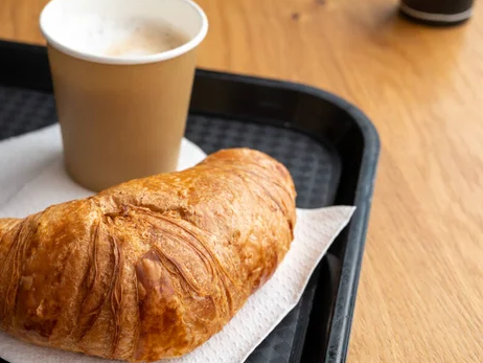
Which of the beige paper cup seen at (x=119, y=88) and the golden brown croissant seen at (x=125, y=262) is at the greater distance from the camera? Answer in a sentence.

Comparing the beige paper cup seen at (x=119, y=88) with the golden brown croissant seen at (x=125, y=262), the object at greater depth is the beige paper cup.

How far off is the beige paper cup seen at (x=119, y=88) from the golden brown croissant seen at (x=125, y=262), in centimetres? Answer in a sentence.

The beige paper cup seen at (x=119, y=88) lies at a distance from the golden brown croissant seen at (x=125, y=262) of about 9.9 centimetres.

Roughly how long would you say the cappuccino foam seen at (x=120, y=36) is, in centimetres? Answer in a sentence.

Taking its longest dimension, the cappuccino foam seen at (x=120, y=36) measures about 6.3 centimetres.

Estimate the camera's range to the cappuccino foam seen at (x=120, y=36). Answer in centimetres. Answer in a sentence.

The distance between the lens and the cappuccino foam seen at (x=120, y=36) is 51.3 centimetres.

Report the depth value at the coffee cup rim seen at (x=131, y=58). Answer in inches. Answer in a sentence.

The distance from the camera to the coffee cup rim seen at (x=131, y=58) is 18.4 inches.

